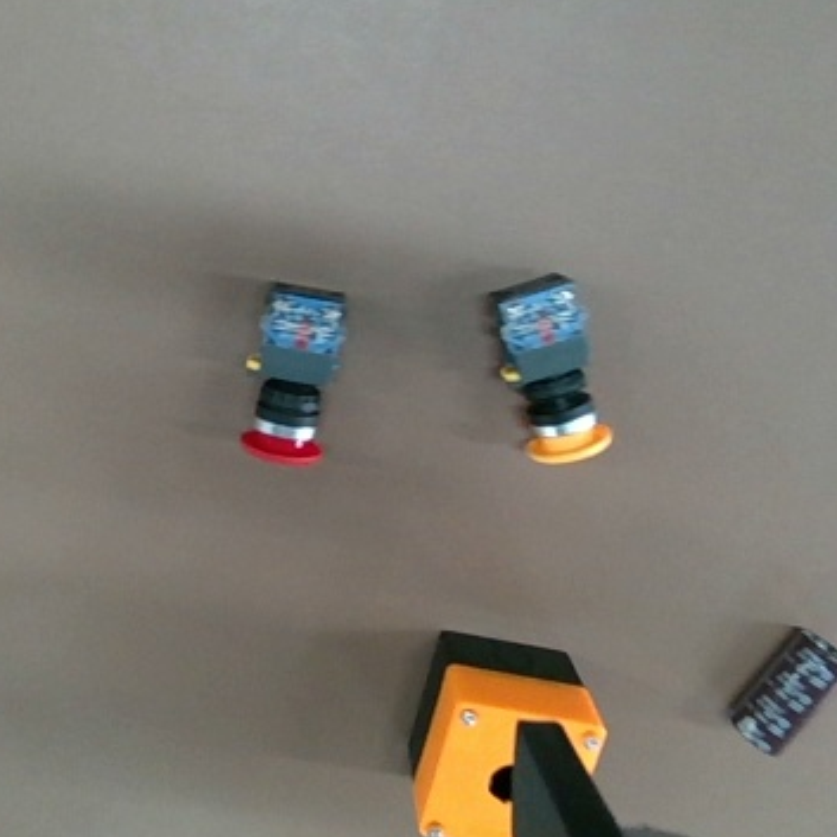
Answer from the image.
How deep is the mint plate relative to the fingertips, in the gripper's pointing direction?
I can't spot any mint plate.

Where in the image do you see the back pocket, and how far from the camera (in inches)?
I can't see the back pocket here.

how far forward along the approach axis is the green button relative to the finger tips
I don't see a green button.

